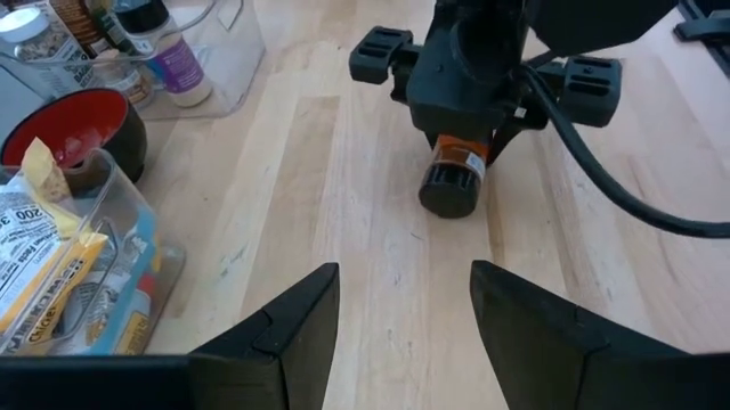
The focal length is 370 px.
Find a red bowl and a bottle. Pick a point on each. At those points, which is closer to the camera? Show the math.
Red bowl: at (89, 120), depth ≈ 36.2 cm
Bottle: at (457, 170), depth ≈ 26.6 cm
Comparison: 26.6 < 36.2
Closer to the camera: bottle
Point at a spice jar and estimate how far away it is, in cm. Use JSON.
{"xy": [122, 79], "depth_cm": 40.7}
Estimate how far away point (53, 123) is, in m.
0.351
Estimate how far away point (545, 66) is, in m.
0.244
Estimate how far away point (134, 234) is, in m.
0.262
